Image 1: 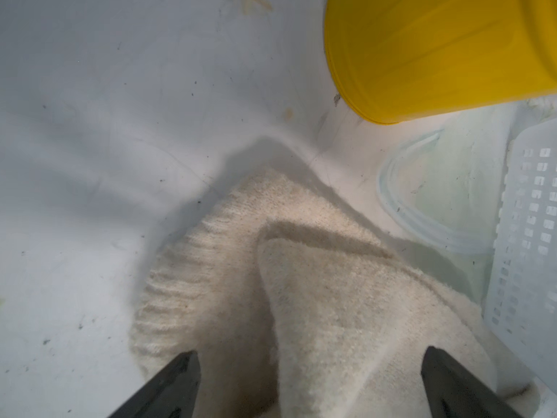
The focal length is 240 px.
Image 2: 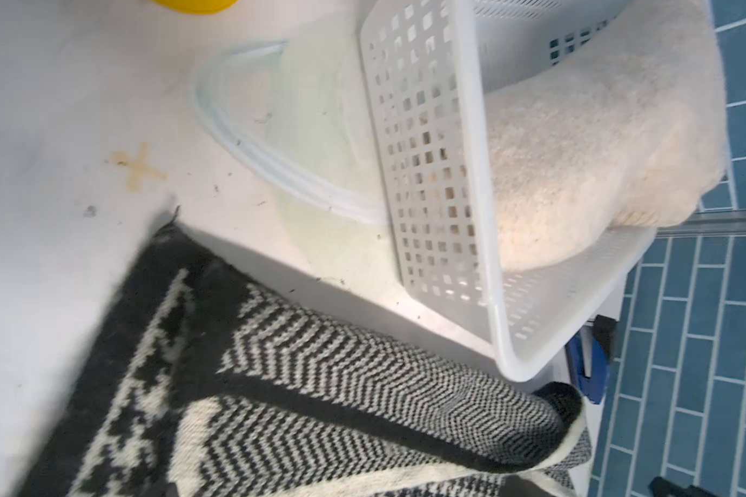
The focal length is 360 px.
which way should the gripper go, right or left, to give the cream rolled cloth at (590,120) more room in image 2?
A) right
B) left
B)

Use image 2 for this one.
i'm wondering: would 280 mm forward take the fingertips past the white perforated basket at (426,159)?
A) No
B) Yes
B)

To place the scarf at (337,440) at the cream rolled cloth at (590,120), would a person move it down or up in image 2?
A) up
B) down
A)

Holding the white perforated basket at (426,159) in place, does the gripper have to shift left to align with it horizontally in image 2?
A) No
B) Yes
A)

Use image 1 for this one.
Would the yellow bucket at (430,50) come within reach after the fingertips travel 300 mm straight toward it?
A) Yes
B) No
A)

